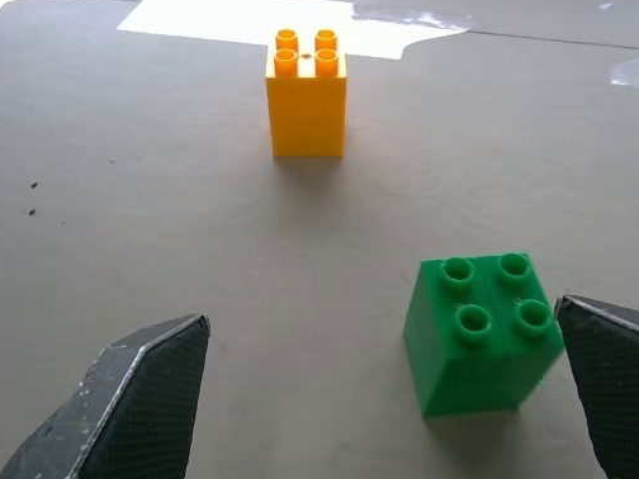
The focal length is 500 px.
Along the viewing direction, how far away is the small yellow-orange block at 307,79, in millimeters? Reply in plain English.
In this image, the depth of the small yellow-orange block at 307,79 is roughly 178 mm.
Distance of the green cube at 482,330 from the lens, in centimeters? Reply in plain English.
In camera coordinates, the green cube at 482,330 has a depth of 11.4 cm.
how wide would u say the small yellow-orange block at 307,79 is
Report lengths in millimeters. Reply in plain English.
For the small yellow-orange block at 307,79, the width is 28 mm.
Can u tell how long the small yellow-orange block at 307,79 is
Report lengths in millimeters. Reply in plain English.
In the real world, the longest dimension of the small yellow-orange block at 307,79 is about 40 mm.
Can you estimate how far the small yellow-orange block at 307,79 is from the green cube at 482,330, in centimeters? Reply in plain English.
The straight-line distance between the green cube at 482,330 and the small yellow-orange block at 307,79 is 11.6 cm.
